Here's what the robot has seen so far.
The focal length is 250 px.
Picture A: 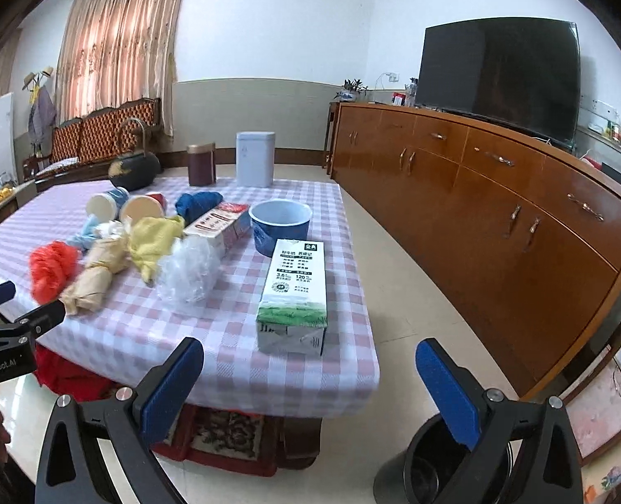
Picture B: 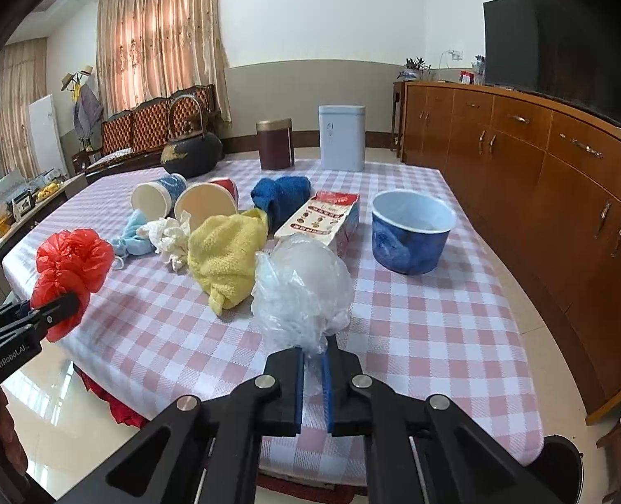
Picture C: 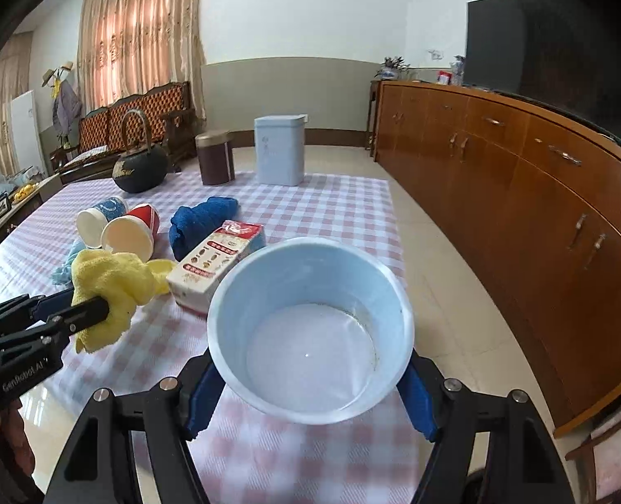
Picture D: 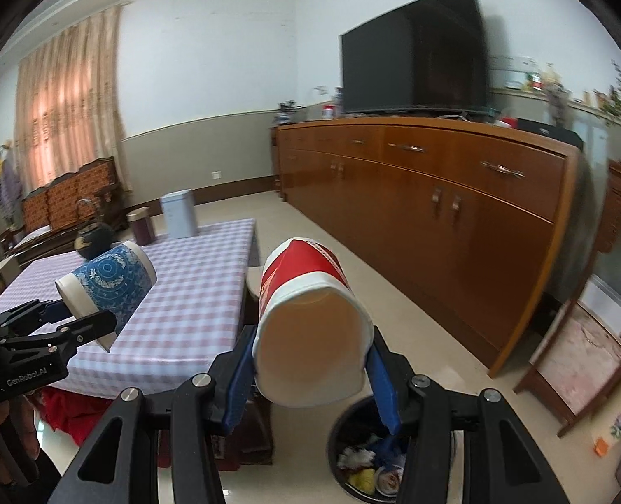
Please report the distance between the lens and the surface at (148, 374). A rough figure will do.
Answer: About 10 in from the camera.
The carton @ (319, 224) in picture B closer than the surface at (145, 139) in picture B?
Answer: yes
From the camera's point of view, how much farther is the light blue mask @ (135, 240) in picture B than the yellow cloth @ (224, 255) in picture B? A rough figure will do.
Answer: Around 3 in, I think.
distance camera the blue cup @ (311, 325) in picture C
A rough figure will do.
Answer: Estimated at 5 in.
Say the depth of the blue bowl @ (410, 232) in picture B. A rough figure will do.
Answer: About 7 in.
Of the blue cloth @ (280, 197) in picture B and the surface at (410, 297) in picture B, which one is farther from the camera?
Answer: The blue cloth @ (280, 197) in picture B, by depth.
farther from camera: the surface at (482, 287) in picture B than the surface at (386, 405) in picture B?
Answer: yes
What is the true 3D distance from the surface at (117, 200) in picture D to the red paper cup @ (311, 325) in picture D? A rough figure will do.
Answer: approx 117 in
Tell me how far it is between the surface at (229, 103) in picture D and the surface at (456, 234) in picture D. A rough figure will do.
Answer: It comes to 104 in.
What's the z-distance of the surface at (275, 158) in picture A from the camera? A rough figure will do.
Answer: The depth is 106 in.
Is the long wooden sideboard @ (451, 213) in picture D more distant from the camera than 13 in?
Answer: yes
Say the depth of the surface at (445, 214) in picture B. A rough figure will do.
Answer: Close to 8 in.
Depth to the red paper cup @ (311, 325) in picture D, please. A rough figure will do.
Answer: Around 3 in.
